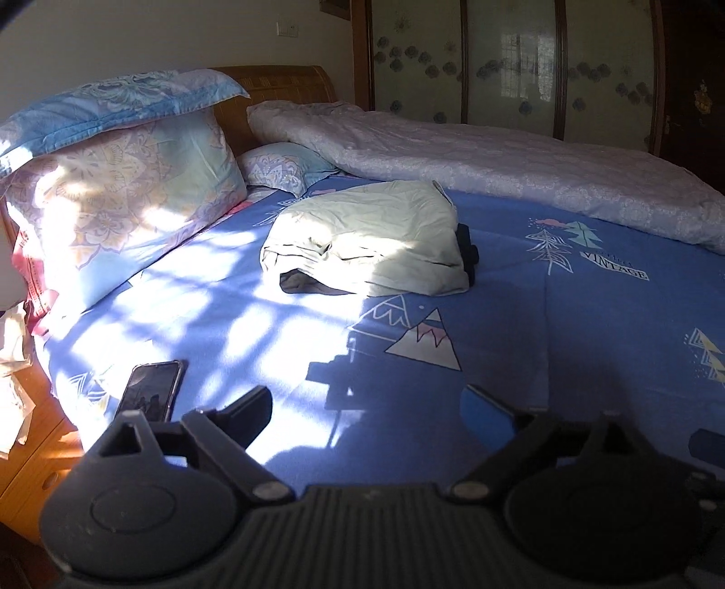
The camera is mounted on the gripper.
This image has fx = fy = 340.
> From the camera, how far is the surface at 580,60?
Roughly 54.6 inches.
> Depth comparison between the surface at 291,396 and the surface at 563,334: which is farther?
The surface at 563,334.
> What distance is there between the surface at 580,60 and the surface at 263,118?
Roughly 77.4 inches.
